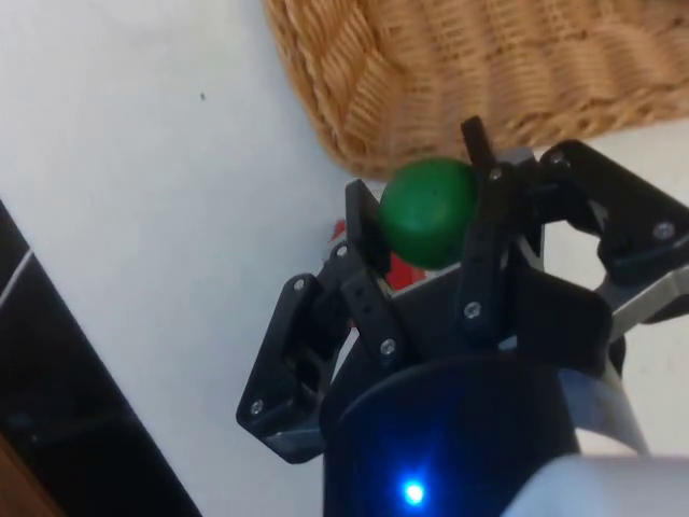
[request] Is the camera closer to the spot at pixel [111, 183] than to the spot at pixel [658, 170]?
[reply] no
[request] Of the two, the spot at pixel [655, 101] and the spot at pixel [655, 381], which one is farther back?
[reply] Given the spot at pixel [655, 101] and the spot at pixel [655, 381], the farther one from the lens is the spot at pixel [655, 381].
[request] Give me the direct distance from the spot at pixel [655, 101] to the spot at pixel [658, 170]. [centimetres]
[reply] The 3D distance between the spot at pixel [655, 101] and the spot at pixel [658, 170] comes to 8.6 cm.
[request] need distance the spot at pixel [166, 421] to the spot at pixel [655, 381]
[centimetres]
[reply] distance from the spot at pixel [166, 421] to the spot at pixel [655, 381] is roughly 36.7 cm
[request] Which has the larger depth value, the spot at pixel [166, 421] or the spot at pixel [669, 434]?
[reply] Looking at the spot at pixel [166, 421] and the spot at pixel [669, 434], the one further back is the spot at pixel [166, 421].
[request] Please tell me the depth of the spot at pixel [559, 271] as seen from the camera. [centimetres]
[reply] In camera coordinates, the spot at pixel [559, 271] has a depth of 40.2 cm.
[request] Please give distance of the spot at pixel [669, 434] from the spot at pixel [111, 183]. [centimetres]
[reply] The actual distance between the spot at pixel [669, 434] and the spot at pixel [111, 183] is close to 41.2 cm.
